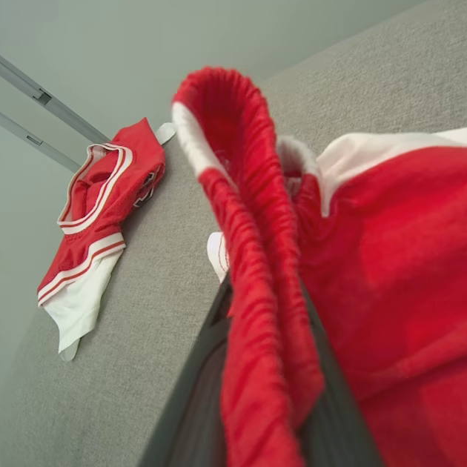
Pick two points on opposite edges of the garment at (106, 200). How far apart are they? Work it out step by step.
Real size ≈ 25.8 cm
Opposite edges: (53, 318), (143, 119)
Size in pixels = √((143 - 53)² + (318 - 119)²) = 218 px
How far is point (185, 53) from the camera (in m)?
0.656
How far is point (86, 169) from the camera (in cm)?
44.8
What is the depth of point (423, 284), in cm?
11.7
